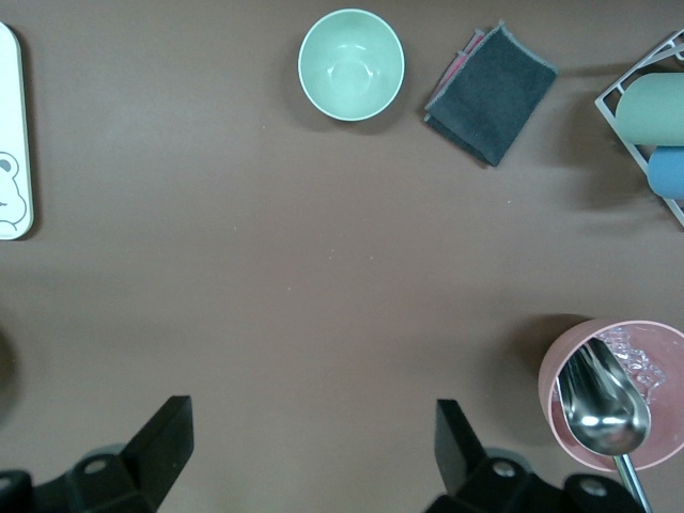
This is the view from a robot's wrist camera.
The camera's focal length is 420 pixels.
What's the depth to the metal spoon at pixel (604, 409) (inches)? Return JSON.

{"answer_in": 20.2}

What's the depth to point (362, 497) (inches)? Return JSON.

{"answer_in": 24.1}

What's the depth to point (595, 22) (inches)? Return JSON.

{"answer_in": 20.0}

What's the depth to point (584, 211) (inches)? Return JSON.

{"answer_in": 21.5}

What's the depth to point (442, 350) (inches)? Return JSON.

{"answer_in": 22.7}

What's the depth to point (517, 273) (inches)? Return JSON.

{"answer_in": 22.0}

